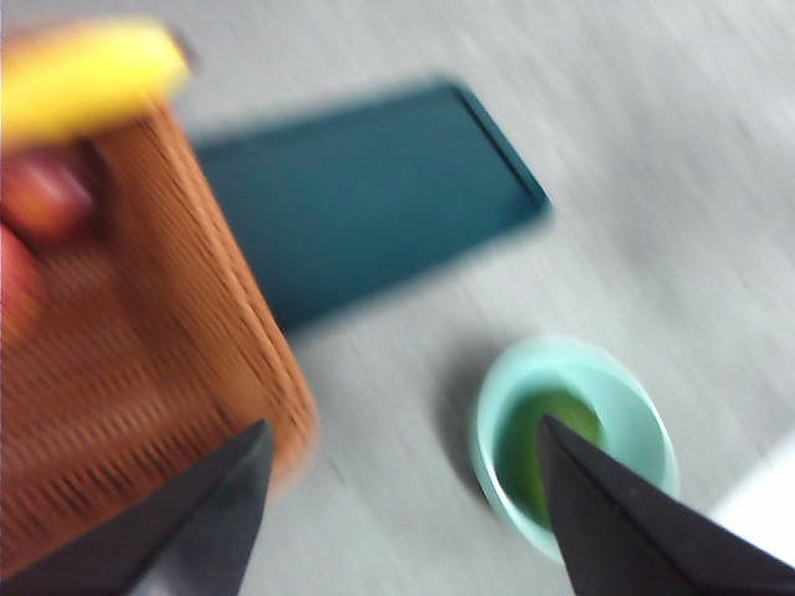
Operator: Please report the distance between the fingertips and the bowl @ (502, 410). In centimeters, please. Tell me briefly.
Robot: Measured at the fingertips, my distance to the bowl @ (502, 410) is 23.1 cm.
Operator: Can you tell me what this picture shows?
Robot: It is a blurry view past two dark gripper fingers of a grey surface holding an orange-brown basket with red and yellow items in it, a dark teal tray, and a pale mint bowl with something green inside.
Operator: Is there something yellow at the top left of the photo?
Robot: Yes, there is.
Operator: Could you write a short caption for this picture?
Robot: A gripper hovers over a grey surface with a brownish-orange basket, a dark teal tray and a mint-coloured bowl.
